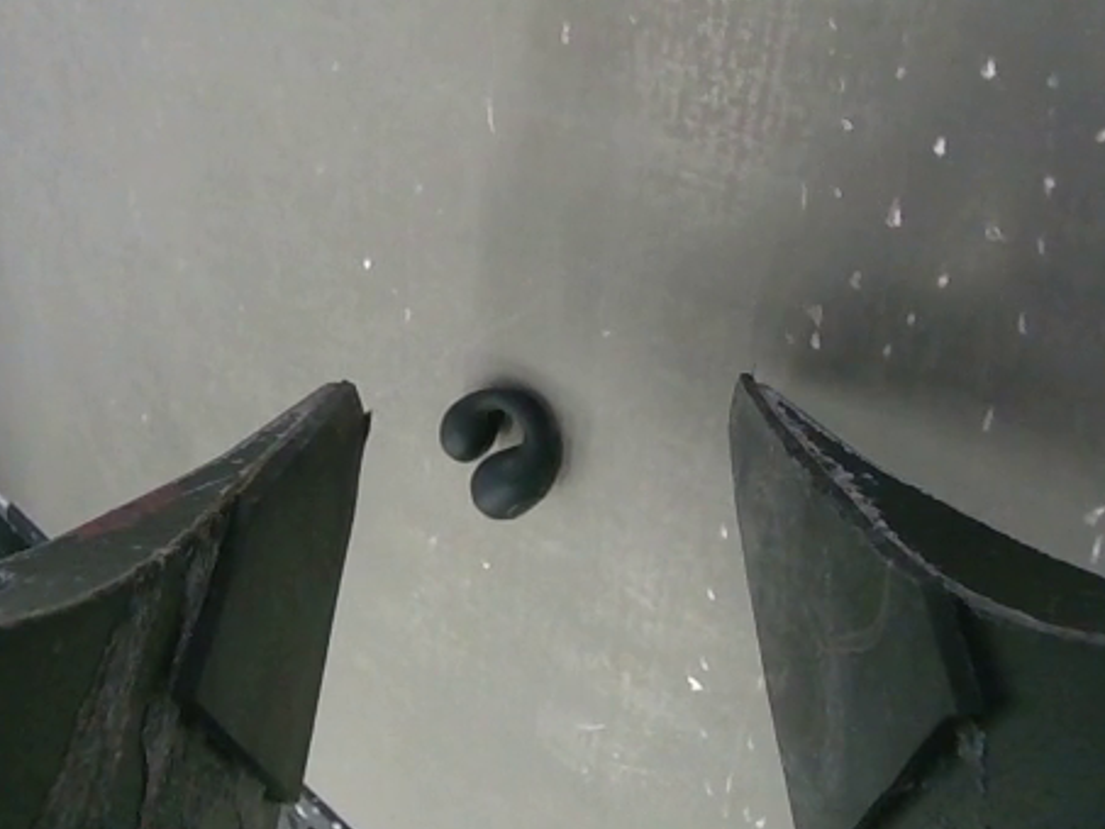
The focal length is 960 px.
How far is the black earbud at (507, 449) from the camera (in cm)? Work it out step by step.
Physical size ≈ 2.5 cm
Opposite edges: (476, 393), (537, 501)
Size in pixels = √((537 − 476)² + (501 − 393)²) = 124 px
Distance = focal length × physical size / size in pixels = 960 × 2.5 / 124 = 19.4 cm
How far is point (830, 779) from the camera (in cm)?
9.5
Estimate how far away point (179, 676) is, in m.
0.077
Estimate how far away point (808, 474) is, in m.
0.104
